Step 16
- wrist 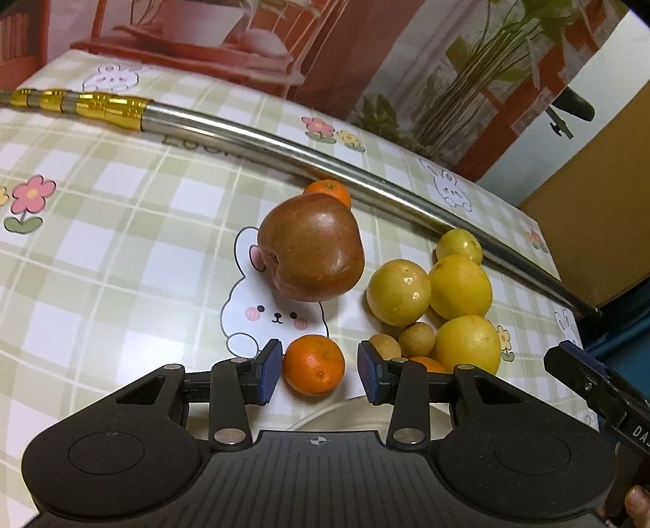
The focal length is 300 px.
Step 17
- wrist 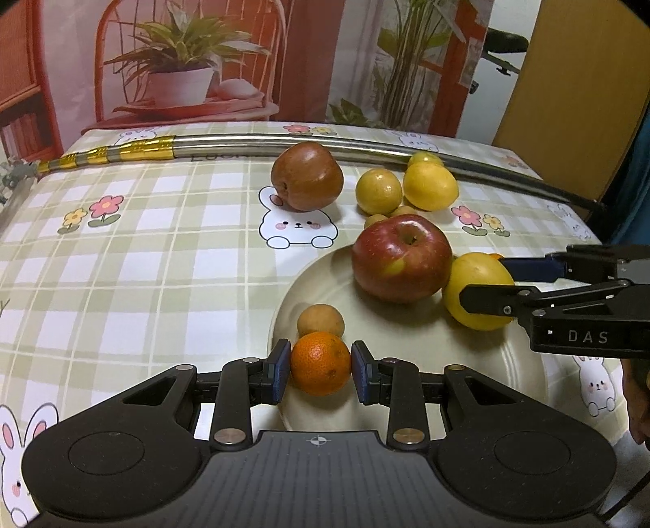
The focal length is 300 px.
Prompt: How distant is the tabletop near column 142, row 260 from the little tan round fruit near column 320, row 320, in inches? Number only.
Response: 6.4

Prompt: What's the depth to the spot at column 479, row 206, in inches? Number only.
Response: 14.0

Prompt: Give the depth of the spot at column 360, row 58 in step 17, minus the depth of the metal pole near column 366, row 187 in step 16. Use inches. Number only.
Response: 11.4

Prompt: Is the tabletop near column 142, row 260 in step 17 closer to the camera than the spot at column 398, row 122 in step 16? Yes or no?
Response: Yes.

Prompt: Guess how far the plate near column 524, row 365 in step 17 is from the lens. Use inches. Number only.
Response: 7.4

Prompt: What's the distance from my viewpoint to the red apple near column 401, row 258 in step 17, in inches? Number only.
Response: 7.1

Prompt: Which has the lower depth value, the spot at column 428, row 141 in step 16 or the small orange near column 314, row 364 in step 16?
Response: small orange near column 314, row 364 in step 16

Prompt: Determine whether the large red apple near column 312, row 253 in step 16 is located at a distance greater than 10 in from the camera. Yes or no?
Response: No.

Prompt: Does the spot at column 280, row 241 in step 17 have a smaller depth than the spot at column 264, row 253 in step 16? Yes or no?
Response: No.

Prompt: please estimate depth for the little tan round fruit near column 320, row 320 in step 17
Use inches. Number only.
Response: 6.8

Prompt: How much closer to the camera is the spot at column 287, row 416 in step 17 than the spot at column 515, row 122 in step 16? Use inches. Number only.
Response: 15.3

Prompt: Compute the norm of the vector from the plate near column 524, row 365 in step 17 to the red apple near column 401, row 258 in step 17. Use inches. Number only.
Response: 5.3

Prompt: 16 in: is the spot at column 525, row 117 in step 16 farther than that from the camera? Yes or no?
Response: Yes.

